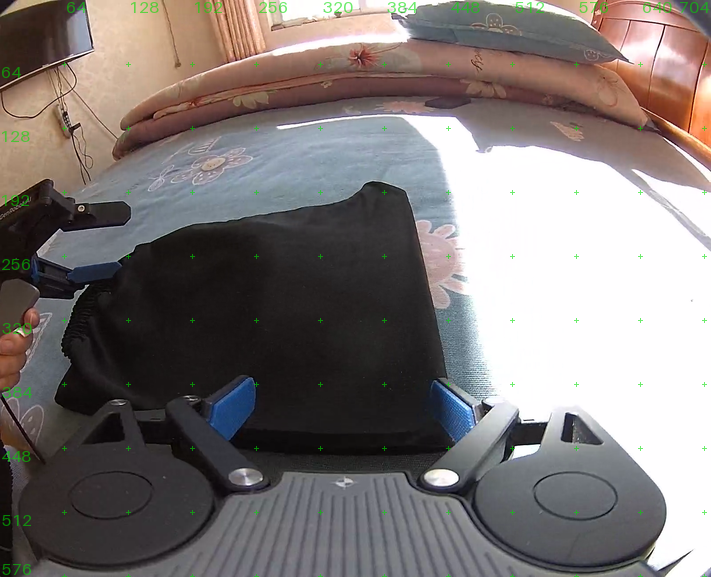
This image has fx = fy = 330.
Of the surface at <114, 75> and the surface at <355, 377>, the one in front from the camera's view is the surface at <355, 377>.
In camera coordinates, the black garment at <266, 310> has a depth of 0.234 meters.
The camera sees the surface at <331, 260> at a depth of 0.275 meters.
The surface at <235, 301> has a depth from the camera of 0.239 meters.
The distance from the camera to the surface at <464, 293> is 0.257 meters.
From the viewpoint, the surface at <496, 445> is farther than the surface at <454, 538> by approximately 0.030 meters.
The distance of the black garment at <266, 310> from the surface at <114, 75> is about 2.238 meters.
